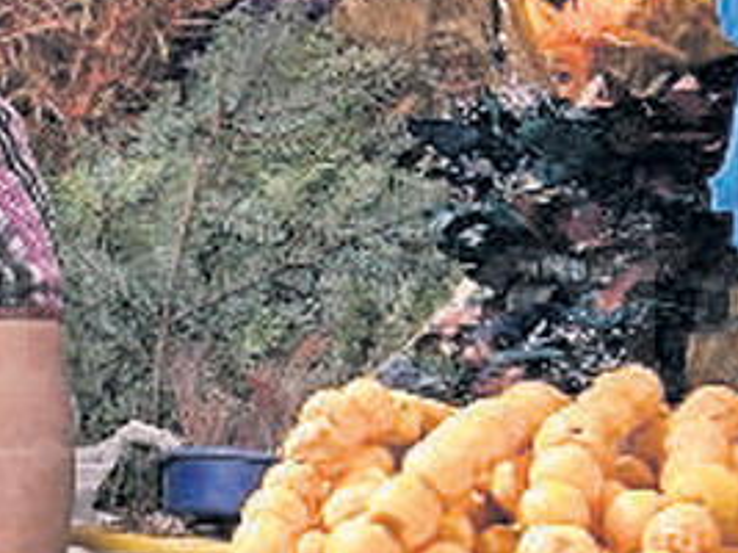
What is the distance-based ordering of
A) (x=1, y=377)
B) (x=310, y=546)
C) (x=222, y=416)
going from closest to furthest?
(x=310, y=546) < (x=1, y=377) < (x=222, y=416)

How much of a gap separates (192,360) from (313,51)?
2.09 ft

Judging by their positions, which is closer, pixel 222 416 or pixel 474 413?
pixel 474 413

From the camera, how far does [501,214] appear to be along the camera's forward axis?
2661 mm

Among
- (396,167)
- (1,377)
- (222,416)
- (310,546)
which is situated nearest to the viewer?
(310,546)

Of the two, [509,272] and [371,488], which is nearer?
[371,488]

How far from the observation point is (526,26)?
2980 millimetres

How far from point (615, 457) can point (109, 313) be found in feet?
3.48

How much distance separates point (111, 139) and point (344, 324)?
0.37m

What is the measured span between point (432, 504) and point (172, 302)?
105cm

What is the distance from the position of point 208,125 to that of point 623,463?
1.05 metres

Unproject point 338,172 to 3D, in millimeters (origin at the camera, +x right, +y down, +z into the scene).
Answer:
(-39, -131, 2584)

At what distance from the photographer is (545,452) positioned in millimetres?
1345

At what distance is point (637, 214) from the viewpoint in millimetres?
2639

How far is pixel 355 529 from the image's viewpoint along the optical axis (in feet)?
4.21

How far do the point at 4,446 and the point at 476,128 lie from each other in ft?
3.55

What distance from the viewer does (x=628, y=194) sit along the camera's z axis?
2626 millimetres

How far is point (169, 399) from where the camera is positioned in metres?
2.35

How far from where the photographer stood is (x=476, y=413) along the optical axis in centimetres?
139

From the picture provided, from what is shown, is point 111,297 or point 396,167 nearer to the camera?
point 111,297

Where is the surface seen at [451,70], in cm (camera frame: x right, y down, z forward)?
(13, -34, 333)

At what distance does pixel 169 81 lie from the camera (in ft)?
7.61

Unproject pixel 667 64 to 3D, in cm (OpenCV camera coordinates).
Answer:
(42, -30, 286)
